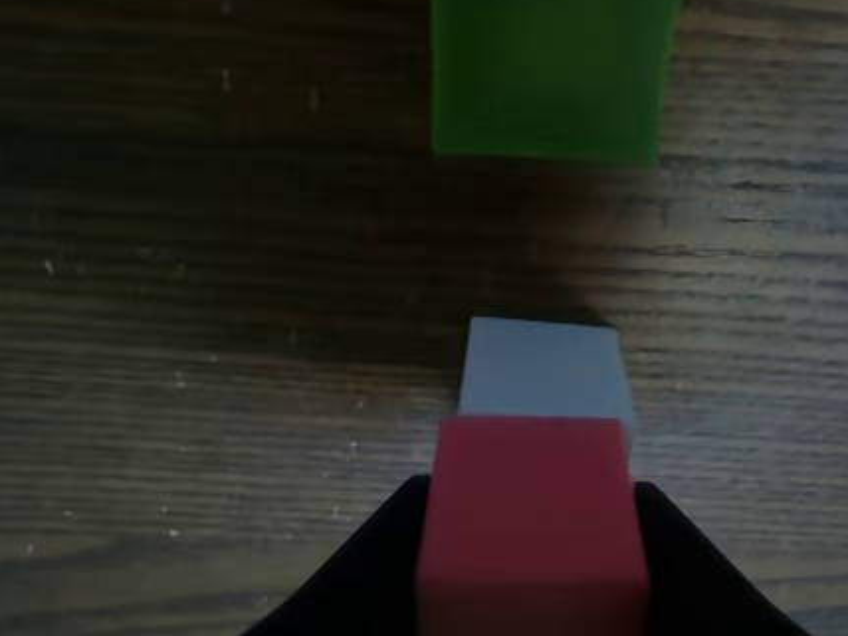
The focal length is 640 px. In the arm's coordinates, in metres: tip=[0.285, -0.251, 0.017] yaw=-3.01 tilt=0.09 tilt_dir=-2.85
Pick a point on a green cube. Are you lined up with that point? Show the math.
Green cube: pixel (557, 30)
Where the gripper would land: (521, 404)
Offset right in the image ≈ 0.005 m
Offset up in the image ≈ 0.068 m
Image right, in the arm's axes = (cos(yaw), sin(yaw)) = (cos(-3.01), sin(-3.01)) = (-0.991, -0.131)
Image up, in the arm's axes = (-sin(yaw), cos(yaw)) = (0.131, -0.991)
Move = offset right * image right + offset up * image up = 0.005 * (-0.991, -0.131) + 0.068 * (0.131, -0.991) = (0.004, -0.068) m
New position = tip + move = (0.285, -0.251) + (0.004, -0.068) = (0.289, -0.319) m
Distance to move = sqrt(0.004^2 + (-0.068)^2) = 0.068 m
Lined up (within 0.02 m)? 0.068 >= 0.02, so no
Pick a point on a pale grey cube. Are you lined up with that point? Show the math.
Pale grey cube: pixel (541, 369)
Where the gripper would land: (521, 404)
Offset right in the image ≈ 0.003 m
Offset up in the image ≈ 0.017 m
Image right, in the arm's axes = (cos(yaw), sin(yaw)) = (cos(-3.01), sin(-3.01)) = (-0.991, -0.131)
Image up, in the arm's axes = (-sin(yaw), cos(yaw)) = (0.131, -0.991)
Move = offset right * image right + offset up * image up = 0.003 * (-0.991, -0.131) + 0.017 * (0.131, -0.991) = (-0.001, -0.017) m
New position = tip + move = (0.285, -0.251) + (-0.001, -0.017) = (0.284, -0.268) m
Distance to move = sqrt((-0.001)^2 + (-0.017)^2) = 0.017 m
Lined up (within 0.02 m)? 0.017 < 0.02, so yes
